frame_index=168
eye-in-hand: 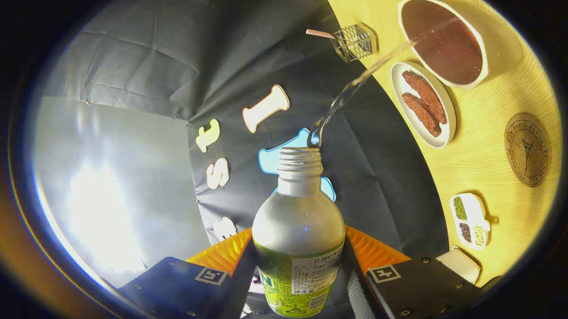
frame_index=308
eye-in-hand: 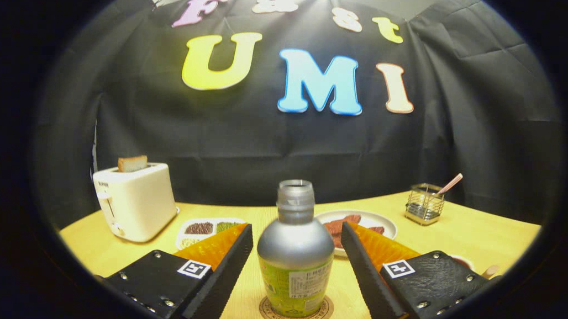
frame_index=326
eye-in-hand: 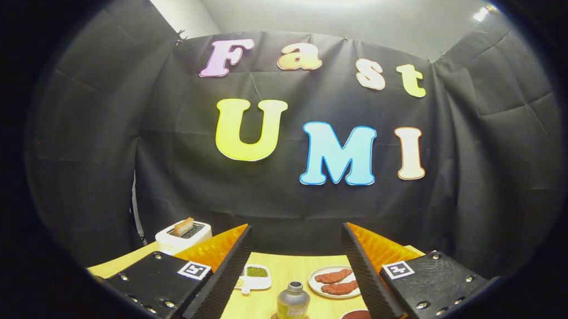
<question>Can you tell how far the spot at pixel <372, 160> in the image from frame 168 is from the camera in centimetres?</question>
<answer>Maybe 56.2 centimetres.</answer>
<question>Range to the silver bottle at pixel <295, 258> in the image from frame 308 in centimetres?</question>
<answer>10.3 centimetres, roughly.</answer>
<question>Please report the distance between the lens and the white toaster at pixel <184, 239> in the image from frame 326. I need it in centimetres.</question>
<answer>It's 41.5 centimetres away.</answer>
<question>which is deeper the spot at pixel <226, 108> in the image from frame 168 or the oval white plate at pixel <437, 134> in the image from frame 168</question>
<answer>The spot at pixel <226, 108> in the image from frame 168, by depth.</answer>
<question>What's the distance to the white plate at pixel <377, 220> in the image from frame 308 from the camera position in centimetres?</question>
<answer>The camera is 37.3 centimetres from the white plate at pixel <377, 220> in the image from frame 308.</answer>
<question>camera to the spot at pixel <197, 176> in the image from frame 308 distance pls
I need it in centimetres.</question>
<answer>Around 56.9 centimetres.</answer>
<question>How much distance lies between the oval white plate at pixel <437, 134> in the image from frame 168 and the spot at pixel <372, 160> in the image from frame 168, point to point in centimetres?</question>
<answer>Roughly 31.6 centimetres.</answer>
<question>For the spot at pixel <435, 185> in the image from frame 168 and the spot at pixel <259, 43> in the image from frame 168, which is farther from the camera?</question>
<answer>The spot at pixel <259, 43> in the image from frame 168 lies farther out.</answer>
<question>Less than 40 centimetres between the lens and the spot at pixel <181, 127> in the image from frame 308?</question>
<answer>no</answer>
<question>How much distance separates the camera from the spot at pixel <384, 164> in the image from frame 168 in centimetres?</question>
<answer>Its depth is about 53.9 centimetres.</answer>
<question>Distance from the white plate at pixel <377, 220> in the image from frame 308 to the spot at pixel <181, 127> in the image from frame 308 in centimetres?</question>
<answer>67.4 centimetres or so.</answer>
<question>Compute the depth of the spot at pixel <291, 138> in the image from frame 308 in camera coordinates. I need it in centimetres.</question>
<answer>Around 60.1 centimetres.</answer>
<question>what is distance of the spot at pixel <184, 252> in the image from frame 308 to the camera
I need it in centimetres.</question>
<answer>That's 8.9 centimetres.</answer>
